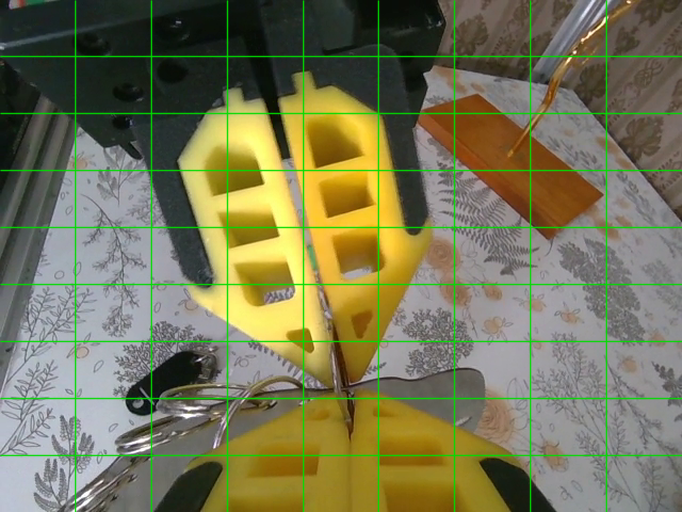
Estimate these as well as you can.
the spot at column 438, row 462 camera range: 0.068 m.
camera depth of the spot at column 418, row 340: 0.328 m.
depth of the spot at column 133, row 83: 0.095 m.
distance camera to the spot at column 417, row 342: 0.326 m.
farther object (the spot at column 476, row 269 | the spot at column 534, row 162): The spot at column 534, row 162.
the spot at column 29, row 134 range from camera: 0.352 m.
